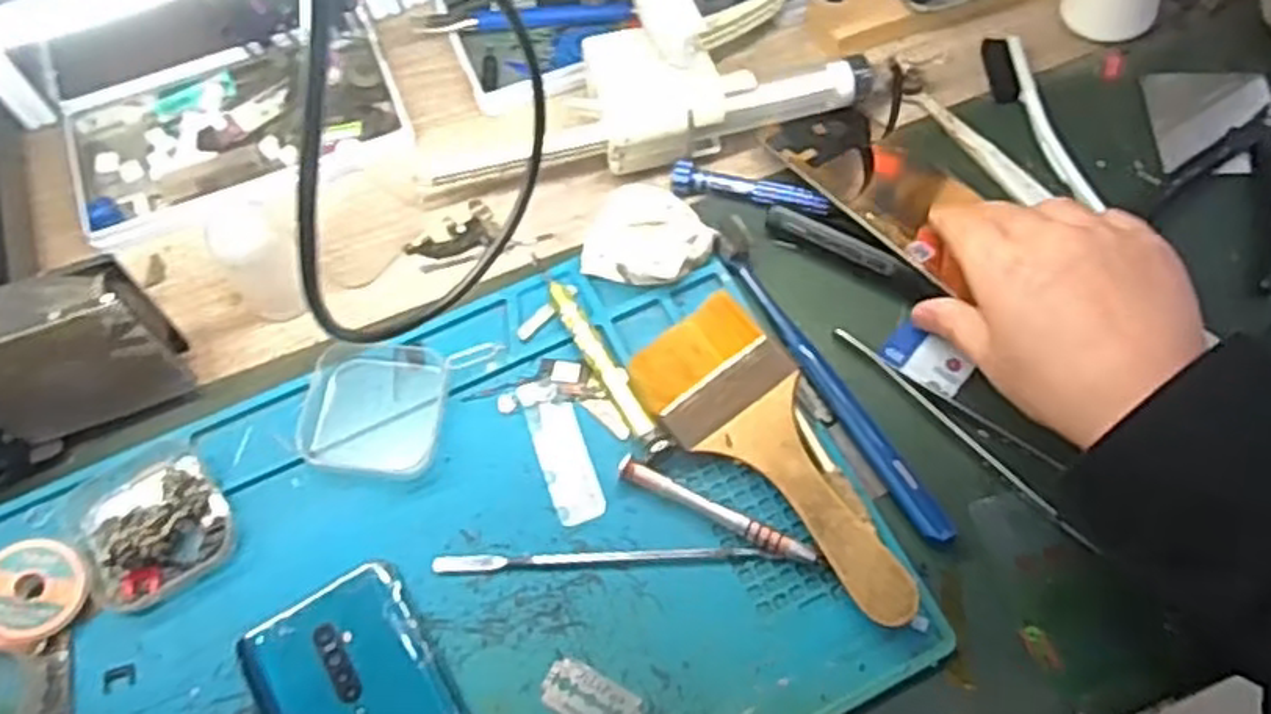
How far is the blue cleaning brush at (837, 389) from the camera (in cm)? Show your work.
Edges: (721, 225), (943, 543)
Actual size across the view ≈ 18.2 cm
Size in pixels = √((943 − 721)² + (543 − 225)²) = 388 px
Focal length ≈ 950 px
Depth = focal length × actual size ÷ size in pixels = 950 × 18.2 ÷ 388 = 44.6 cm
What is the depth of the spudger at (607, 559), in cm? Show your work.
Edges: (431, 566), (761, 550)
Actual size across the view ≈ 14.6 cm
Size in pixels = √((761 − 431)² + (566 − 550)²) = 330 px
Depth = focal length × actual size ÷ size in pixels = 950 × 14.6 ÷ 330 = 42.0 cm
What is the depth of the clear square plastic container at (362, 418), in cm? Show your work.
Edges: (300, 410), (444, 409)
Actual size across the view ≈ 6.8 cm
Size in pixels = √((444 − 300)² + (410 − 409)²) = 144 px
Depth = focal length × actual size ÷ size in pixels = 950 × 6.8 ÷ 144 = 44.9 cm
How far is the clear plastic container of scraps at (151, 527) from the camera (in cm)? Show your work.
Edges: (91, 589), (231, 509)
Actual size across the view ≈ 7.2 cm
Size in pixels = √((231 − 91)² + (589 − 509)²) = 161 px
Depth = focal length × actual size ÷ size in pixels = 950 × 7.2 ÷ 161 = 42.5 cm
